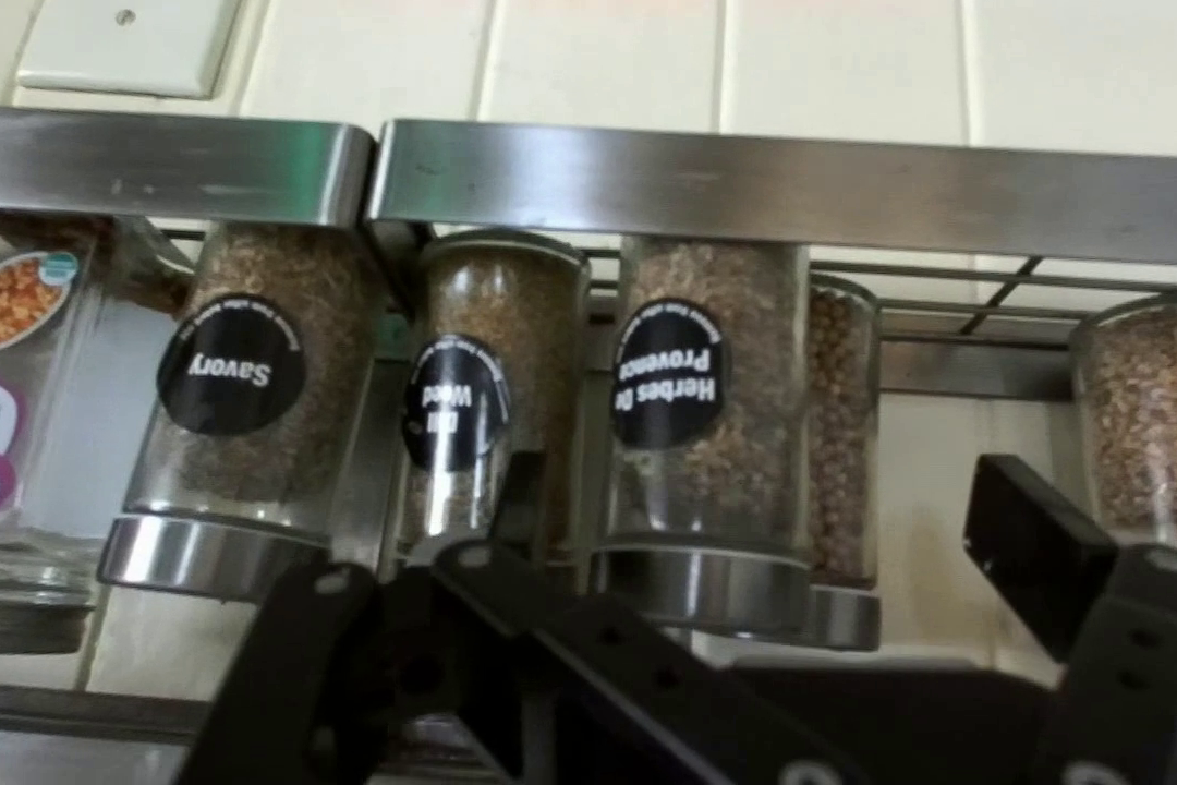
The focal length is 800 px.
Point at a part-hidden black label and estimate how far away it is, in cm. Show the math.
Position in the image: (232, 369)
Endpoints: (159, 365), (305, 365)
Size in the image = 305 - 159 = 146 px
True size: about 3.0 cm
Depth = focal length * true size / size in the image = 800 * 3.0 / 146 = 16.4 cm
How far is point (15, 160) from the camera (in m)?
0.17
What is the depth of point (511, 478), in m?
0.14
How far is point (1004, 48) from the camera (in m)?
0.27
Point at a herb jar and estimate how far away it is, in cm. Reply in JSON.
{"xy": [271, 347], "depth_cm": 17.0}
